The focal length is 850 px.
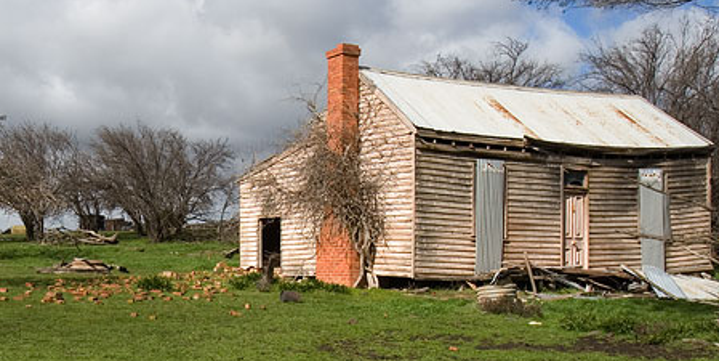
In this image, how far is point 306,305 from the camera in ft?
54.0

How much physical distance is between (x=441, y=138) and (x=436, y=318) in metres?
7.33

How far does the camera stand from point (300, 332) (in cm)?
1233

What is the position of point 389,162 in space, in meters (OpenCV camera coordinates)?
(0.73, -0.43, 21.54)

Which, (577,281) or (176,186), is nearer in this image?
(577,281)

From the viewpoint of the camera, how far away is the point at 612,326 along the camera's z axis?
43.9 feet

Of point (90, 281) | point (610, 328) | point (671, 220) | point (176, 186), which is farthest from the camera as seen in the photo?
point (176, 186)

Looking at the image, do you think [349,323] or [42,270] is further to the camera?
[42,270]

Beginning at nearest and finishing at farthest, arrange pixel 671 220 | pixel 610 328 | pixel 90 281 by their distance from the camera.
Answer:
1. pixel 610 328
2. pixel 90 281
3. pixel 671 220

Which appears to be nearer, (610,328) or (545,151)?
(610,328)

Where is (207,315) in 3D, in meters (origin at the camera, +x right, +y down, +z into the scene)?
(-2.60, 2.30, 14.21)

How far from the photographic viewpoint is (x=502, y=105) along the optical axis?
25.5m

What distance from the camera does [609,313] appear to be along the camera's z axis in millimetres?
15552

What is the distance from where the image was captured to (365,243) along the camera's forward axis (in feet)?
71.6

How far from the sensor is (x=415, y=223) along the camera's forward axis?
20855 mm

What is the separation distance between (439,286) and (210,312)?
27.4ft

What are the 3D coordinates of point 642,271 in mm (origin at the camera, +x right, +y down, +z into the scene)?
(7263, 2385, 22902)

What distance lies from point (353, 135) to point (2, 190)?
9.01 m

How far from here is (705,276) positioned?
25579 mm

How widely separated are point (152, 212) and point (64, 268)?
20.2 metres

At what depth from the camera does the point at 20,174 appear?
1915 centimetres

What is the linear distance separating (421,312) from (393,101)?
750 cm

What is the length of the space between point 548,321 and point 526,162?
865 cm
